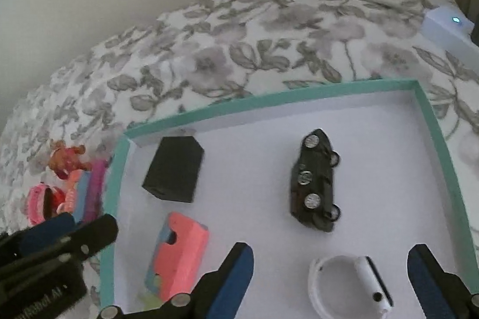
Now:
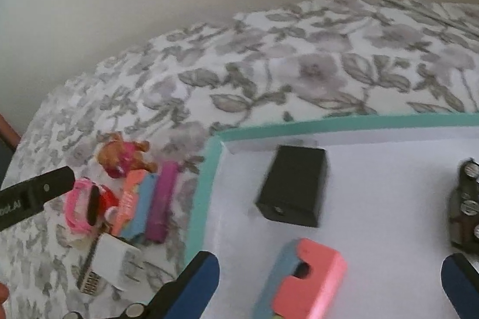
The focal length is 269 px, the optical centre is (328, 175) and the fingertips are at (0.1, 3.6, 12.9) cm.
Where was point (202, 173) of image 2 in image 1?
[112, 167]
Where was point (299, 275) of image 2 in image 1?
[170, 242]
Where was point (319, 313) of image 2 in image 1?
[184, 271]
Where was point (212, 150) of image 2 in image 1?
[121, 147]
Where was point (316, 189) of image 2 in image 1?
[186, 171]
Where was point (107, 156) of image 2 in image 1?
[55, 162]
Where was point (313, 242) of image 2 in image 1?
[179, 215]
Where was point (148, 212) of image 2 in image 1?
[84, 204]
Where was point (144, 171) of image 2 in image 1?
[80, 170]
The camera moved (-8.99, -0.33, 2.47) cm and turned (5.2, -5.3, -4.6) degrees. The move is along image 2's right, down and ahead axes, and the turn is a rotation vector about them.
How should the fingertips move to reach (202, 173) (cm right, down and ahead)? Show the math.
In image 1: (112, 167)
Lens distortion: too large to triangulate
Depth ≈ 19.0 cm
Right of the camera ≈ -9.6 cm
Down from the camera ≈ -0.2 cm
From the fingertips = (right, down, depth) − fingertips = (-9.6, -0.2, 19.0) − (0.1, 3.6, 12.9) = (-9.7, -3.8, 6.1) cm
Would the fingertips close on that exact spot? no
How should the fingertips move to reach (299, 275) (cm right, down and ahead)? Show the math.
In image 1: (170, 242)
Lens distortion: too large to triangulate
Depth ≈ 15.6 cm
Right of the camera ≈ -1.7 cm
Down from the camera ≈ 6.1 cm
From the fingertips = (right, down, depth) − fingertips = (-1.7, 6.1, 15.6) − (0.1, 3.6, 12.9) = (-1.8, 2.5, 2.7) cm
Would the fingertips close on that exact spot? no
